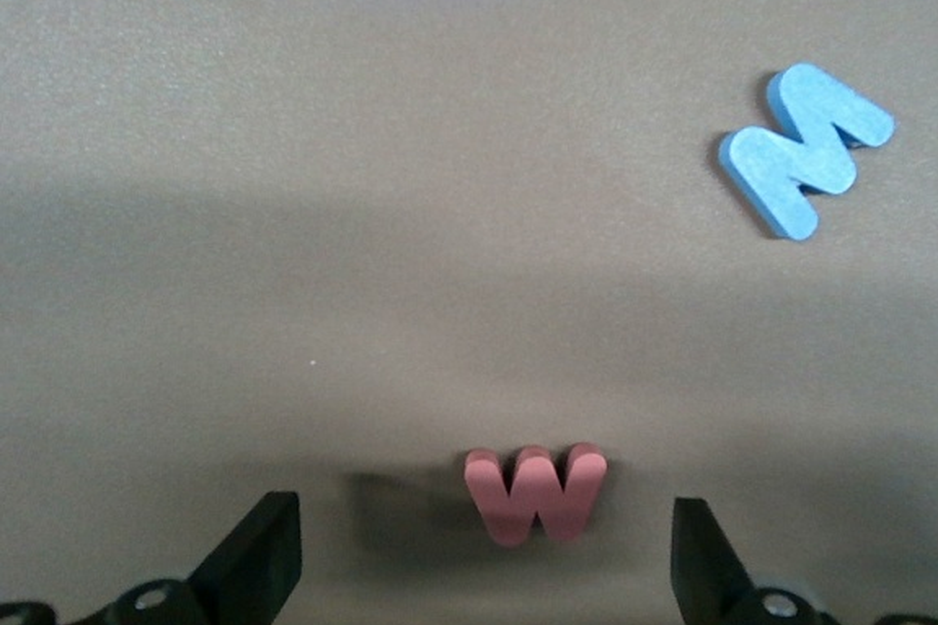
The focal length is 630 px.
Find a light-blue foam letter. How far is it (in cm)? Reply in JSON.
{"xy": [824, 118], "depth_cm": 15.4}
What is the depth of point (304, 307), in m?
0.156
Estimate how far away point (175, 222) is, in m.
0.151
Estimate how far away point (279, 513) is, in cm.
13.7
